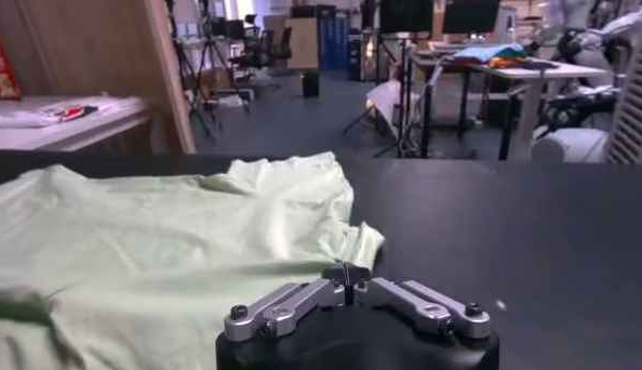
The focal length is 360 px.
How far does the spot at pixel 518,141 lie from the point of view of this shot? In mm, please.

1511 mm

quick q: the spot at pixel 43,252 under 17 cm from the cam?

No

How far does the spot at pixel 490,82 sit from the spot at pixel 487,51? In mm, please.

2191 mm

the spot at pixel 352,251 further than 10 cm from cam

Yes

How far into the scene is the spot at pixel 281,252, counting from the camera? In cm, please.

34.0 cm

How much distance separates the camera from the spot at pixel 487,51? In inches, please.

63.7 in

